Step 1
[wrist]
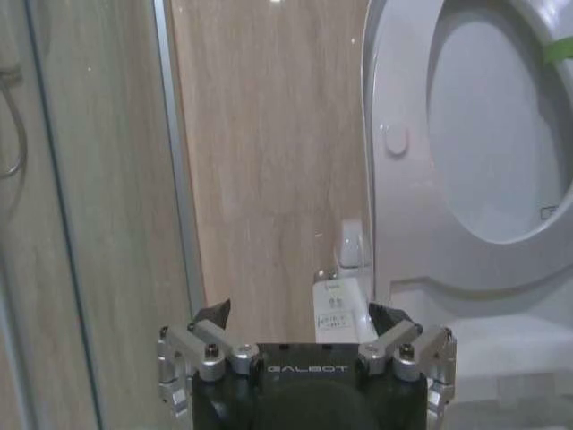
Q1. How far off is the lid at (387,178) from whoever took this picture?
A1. Estimated at 407 millimetres.

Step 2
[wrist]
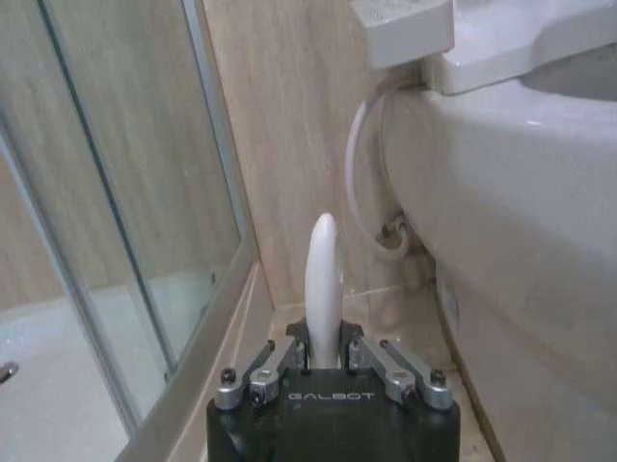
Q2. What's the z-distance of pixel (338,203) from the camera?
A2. Somewhere near 718 millimetres.

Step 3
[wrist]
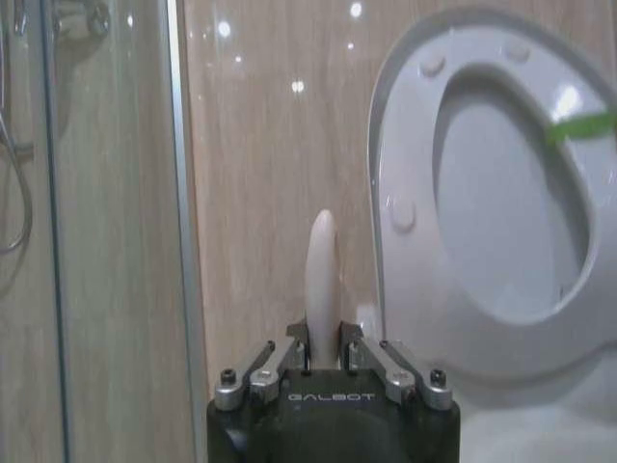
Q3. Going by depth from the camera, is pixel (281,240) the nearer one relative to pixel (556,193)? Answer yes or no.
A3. No

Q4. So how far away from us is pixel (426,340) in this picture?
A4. It's about 427 millimetres away.

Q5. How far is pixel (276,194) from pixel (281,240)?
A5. That's roughly 89 millimetres.

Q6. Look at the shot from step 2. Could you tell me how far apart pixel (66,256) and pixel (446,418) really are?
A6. It comes to 325 millimetres.

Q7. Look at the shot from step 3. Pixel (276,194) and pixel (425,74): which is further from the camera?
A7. Farther: pixel (276,194)

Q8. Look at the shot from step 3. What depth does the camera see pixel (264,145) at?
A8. Close to 796 millimetres.

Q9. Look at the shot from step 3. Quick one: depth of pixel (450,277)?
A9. The camera is 411 millimetres from pixel (450,277).

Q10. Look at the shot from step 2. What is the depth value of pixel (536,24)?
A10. Roughly 325 millimetres from the viewpoint.

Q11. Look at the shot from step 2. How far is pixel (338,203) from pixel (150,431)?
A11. Best guess: 501 millimetres.

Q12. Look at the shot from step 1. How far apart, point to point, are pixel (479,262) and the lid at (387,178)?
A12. ~170 millimetres

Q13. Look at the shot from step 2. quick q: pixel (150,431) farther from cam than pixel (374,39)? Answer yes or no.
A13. Yes

